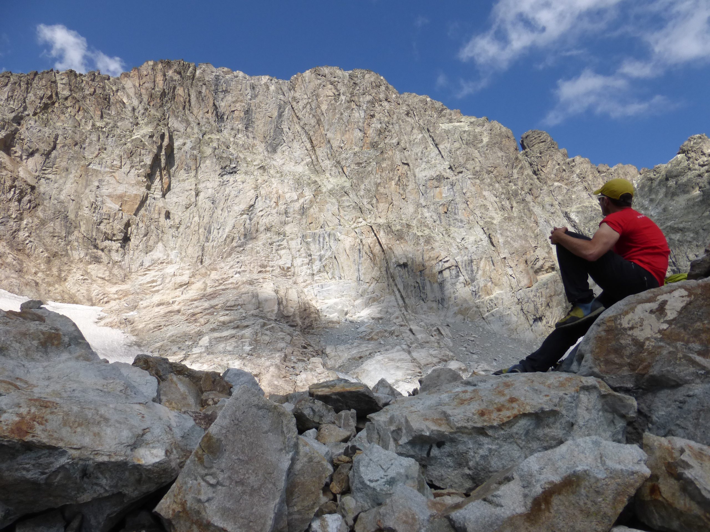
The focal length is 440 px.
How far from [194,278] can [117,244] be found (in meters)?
7.65

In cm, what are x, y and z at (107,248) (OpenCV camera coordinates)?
(-2004, -138, 3591)

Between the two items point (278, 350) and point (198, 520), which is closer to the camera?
point (198, 520)

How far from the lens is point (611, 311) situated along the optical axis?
395cm

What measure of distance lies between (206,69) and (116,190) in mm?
18124

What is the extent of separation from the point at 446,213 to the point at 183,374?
1459 inches

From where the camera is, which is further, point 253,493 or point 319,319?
point 319,319

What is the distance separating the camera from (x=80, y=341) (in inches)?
187

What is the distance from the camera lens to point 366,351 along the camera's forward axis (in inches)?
1108

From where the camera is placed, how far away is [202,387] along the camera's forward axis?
7844 millimetres

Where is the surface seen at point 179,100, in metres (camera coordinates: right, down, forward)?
(-17.57, -16.62, 44.44)

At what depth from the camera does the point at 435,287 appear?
37.2m

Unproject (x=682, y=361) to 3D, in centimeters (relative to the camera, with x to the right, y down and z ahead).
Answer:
(256, 74, 346)

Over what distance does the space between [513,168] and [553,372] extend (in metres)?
50.2

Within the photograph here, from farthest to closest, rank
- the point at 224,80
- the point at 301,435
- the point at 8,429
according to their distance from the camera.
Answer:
the point at 224,80
the point at 301,435
the point at 8,429

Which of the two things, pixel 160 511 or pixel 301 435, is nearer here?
pixel 160 511

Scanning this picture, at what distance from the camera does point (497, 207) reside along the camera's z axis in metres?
44.0

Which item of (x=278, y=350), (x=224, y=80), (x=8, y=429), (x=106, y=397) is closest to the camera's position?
(x=8, y=429)

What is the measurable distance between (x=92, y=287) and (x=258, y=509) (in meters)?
36.7

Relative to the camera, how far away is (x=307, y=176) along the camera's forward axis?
42156mm

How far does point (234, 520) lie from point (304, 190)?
38793 millimetres

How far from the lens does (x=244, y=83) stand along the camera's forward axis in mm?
47250

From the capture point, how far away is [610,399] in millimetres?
3627
